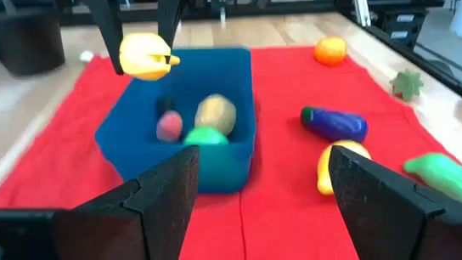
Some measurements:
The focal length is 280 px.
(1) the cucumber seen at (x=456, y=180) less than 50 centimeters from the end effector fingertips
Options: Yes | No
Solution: Yes
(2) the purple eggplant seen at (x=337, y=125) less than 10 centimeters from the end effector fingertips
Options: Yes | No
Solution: No
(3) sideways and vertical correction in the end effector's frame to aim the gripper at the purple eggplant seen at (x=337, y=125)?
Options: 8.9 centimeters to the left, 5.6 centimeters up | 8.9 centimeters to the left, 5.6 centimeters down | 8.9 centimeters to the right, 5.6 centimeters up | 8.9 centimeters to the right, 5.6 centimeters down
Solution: 8.9 centimeters to the right, 5.6 centimeters down
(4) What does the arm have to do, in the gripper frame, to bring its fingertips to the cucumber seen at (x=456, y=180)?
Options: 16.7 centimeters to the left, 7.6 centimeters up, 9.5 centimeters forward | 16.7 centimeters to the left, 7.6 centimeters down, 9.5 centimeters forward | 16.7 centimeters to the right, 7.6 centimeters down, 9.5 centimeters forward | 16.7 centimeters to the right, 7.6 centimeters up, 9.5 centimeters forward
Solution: 16.7 centimeters to the right, 7.6 centimeters down, 9.5 centimeters forward
